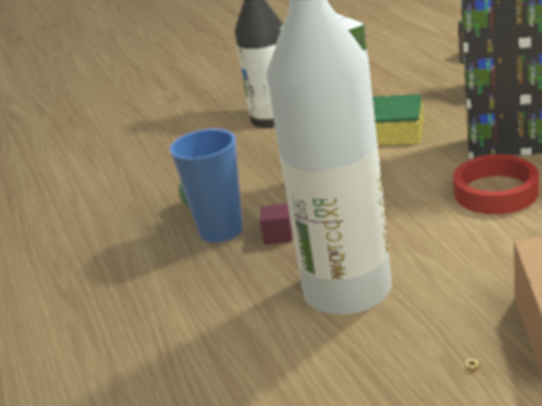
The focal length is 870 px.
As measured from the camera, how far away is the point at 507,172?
0.983 metres

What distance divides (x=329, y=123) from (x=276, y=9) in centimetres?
100.5

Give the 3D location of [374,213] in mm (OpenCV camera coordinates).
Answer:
(93, 10, 777)

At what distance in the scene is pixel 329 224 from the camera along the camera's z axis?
76.6cm

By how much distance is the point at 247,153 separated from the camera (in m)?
1.144

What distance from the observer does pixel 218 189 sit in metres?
0.924

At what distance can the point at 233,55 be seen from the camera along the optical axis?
1482mm

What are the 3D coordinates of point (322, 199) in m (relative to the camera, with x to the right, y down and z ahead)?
(0.045, -0.003, 0.754)

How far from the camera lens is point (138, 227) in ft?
3.345

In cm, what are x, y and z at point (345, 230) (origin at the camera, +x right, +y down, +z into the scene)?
(6.6, 2.5, 76.9)

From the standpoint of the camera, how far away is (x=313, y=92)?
704mm

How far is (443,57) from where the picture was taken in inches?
52.62

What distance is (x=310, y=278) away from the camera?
2.664 feet
